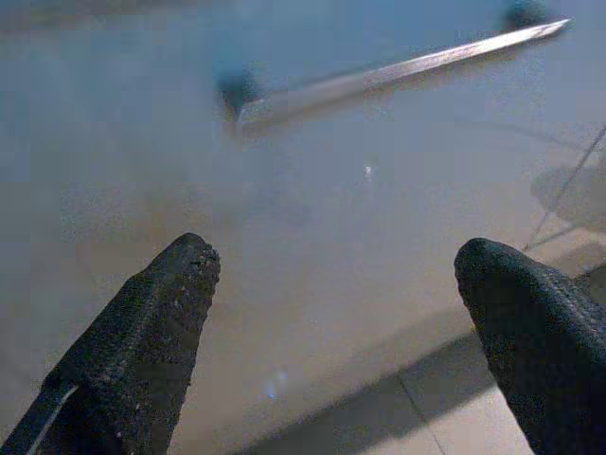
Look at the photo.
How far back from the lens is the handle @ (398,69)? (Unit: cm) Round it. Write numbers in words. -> Twenty centimetres
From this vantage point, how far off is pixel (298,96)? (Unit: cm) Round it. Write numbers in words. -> Nineteen centimetres
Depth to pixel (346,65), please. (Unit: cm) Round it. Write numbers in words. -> Nineteen centimetres
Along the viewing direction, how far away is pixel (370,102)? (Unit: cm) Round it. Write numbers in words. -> Twenty-one centimetres
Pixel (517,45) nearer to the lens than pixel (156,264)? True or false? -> False
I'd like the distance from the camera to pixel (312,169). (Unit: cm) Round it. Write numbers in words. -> Twenty-four centimetres
